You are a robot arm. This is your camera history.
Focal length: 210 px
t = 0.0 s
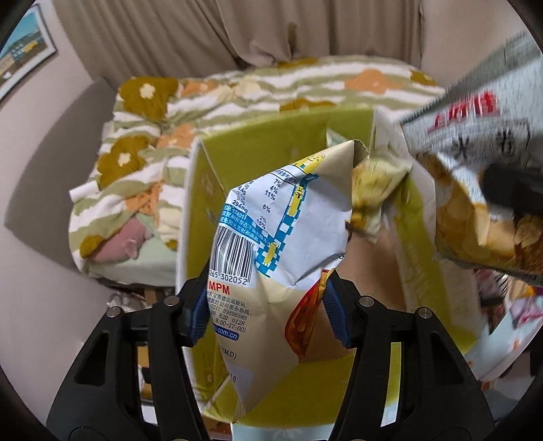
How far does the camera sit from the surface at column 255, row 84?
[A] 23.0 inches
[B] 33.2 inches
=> [B]
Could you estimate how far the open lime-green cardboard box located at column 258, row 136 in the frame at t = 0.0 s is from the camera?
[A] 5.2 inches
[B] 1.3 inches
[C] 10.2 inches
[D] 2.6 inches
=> [C]
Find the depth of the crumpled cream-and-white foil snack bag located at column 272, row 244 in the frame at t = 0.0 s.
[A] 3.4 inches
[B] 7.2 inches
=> [A]
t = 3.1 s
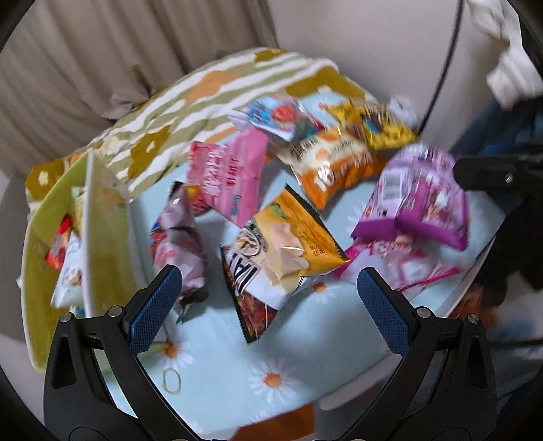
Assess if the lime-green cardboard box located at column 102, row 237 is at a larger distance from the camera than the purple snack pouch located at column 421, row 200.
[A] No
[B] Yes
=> [B]
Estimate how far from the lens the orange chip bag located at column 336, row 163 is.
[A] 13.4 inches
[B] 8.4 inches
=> [B]
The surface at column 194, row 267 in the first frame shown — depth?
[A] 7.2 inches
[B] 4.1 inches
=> [A]
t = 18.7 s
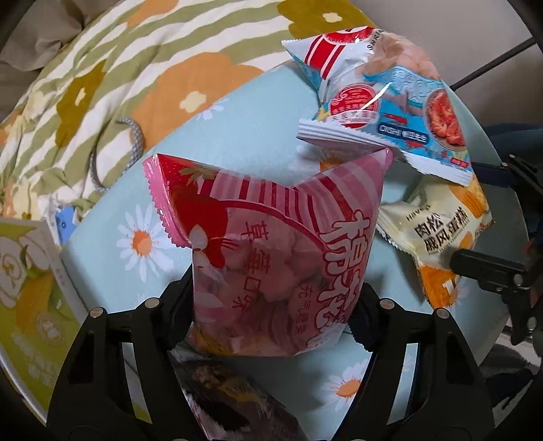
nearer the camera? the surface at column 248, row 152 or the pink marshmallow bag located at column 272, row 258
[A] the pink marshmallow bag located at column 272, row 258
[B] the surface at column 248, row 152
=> [A]
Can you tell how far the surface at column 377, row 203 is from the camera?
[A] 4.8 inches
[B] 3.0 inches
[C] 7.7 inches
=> [B]
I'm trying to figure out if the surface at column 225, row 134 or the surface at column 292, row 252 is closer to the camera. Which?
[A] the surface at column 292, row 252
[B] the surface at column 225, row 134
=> [A]
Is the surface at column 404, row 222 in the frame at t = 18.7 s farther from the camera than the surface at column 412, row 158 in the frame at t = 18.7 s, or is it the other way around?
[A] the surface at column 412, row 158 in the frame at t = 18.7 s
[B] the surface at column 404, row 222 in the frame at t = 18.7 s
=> [B]
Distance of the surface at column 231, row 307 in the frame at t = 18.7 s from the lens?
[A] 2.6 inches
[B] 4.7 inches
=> [A]
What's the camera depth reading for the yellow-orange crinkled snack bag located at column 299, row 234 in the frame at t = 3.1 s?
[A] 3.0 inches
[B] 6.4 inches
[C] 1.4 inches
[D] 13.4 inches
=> [B]
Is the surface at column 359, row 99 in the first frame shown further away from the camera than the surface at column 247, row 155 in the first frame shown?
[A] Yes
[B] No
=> [A]
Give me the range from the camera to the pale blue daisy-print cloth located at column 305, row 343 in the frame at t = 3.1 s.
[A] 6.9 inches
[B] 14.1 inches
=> [A]
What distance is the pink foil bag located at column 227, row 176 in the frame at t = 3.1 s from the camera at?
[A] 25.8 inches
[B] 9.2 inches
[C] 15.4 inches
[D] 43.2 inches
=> [B]
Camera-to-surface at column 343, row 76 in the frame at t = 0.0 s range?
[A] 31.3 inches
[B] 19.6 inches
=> [A]
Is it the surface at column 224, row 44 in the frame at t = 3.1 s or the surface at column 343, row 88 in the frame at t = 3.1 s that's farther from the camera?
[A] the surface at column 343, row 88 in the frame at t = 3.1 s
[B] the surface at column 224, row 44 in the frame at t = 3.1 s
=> [B]
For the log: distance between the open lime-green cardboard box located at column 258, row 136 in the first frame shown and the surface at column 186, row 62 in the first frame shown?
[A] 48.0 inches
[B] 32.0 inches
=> [A]
